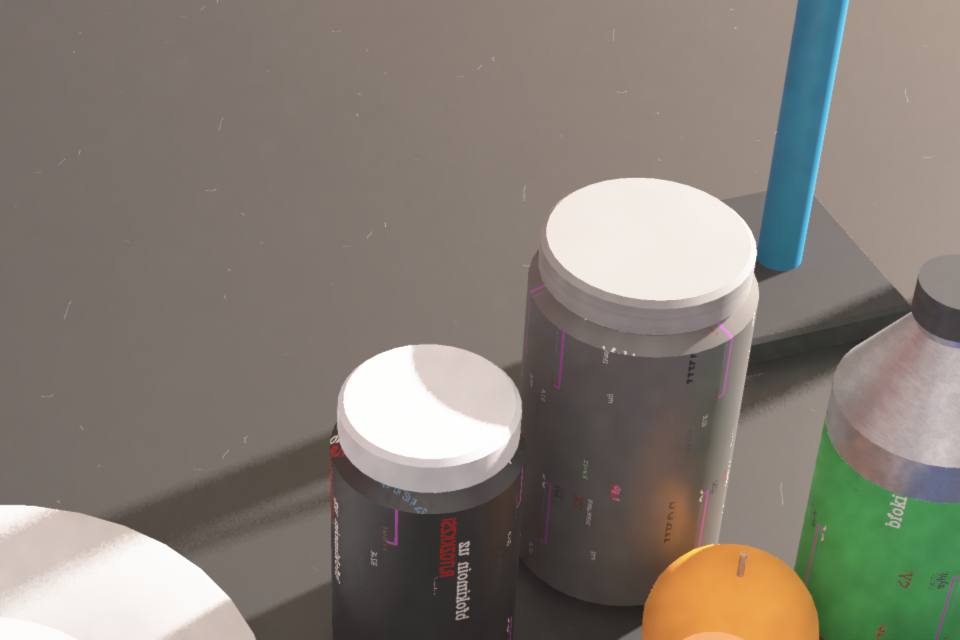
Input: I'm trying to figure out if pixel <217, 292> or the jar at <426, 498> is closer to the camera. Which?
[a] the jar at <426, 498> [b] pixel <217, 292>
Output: a
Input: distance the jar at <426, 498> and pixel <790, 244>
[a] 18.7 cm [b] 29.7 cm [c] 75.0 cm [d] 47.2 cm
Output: b
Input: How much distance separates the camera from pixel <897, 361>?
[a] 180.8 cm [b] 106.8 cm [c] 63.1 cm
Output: c
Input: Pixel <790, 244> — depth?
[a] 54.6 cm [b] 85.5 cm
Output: b
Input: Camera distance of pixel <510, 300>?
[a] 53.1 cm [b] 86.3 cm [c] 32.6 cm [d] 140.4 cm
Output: b
